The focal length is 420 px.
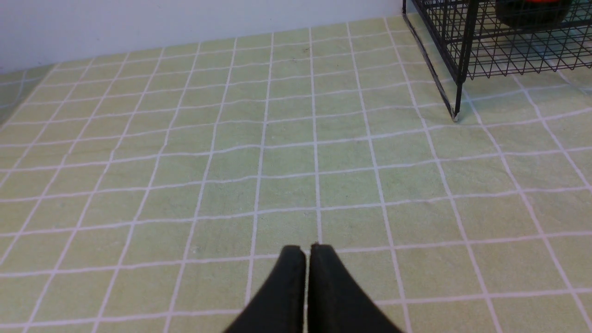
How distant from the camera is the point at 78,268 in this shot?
11.69 inches

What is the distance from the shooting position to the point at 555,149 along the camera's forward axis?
330 millimetres

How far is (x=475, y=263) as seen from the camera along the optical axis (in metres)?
0.264

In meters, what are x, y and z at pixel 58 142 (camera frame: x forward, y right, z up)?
(0.420, -0.240, 0.029)

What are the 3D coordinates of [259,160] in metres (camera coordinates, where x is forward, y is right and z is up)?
(0.363, -0.033, 0.010)

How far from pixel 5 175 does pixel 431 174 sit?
1.248ft

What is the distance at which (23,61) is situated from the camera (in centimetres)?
56.5

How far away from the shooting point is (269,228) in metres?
0.305

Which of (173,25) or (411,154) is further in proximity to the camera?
(173,25)

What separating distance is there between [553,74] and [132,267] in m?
0.410

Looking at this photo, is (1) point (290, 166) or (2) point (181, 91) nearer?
(1) point (290, 166)

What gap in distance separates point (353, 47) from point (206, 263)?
12.72 inches

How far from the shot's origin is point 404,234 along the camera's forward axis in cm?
28.7

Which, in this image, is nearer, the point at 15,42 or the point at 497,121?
the point at 497,121

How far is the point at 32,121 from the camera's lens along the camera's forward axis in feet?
1.492

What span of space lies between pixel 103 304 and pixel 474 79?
37.6cm

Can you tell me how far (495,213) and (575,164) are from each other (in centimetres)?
8.4

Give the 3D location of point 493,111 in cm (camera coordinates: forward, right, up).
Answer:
(37.4, 17.4, 5.4)

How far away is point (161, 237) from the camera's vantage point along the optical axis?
0.310 m

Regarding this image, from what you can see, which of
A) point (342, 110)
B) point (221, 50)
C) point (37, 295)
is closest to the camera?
point (37, 295)

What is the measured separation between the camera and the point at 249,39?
0.546 meters

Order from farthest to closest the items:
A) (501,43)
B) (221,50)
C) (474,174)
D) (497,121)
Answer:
(221,50)
(501,43)
(497,121)
(474,174)

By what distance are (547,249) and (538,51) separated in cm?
26.0
